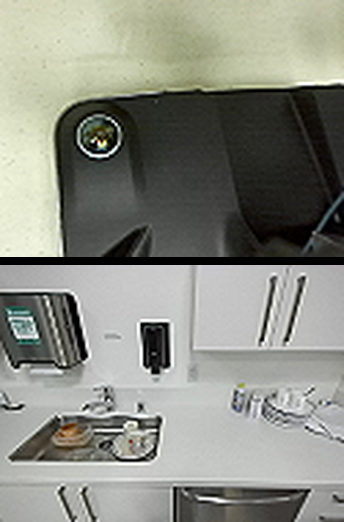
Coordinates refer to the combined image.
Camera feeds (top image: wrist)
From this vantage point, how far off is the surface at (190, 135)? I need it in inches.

14.3 inches

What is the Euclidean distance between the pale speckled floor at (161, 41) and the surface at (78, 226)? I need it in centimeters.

52.1 centimeters

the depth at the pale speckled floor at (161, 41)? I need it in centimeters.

69.1 centimeters

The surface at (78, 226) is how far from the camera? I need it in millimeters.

313 millimeters

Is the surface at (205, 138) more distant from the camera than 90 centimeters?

No

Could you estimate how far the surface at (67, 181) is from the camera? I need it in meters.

0.318 meters

